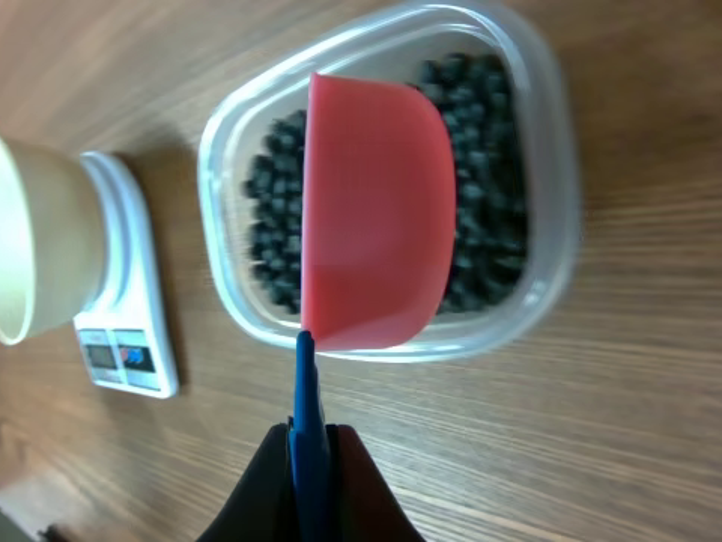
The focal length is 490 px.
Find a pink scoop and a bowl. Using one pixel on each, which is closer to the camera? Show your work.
Pink scoop: pixel (358, 228), depth ≈ 11.2 cm
Bowl: pixel (30, 216), depth ≈ 32.8 cm
Depths: 11.2 < 32.8
Closer: pink scoop
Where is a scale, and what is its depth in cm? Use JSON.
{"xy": [121, 325], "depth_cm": 43.1}
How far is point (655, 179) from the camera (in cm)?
17.6
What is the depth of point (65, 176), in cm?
36.4
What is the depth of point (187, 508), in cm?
44.3
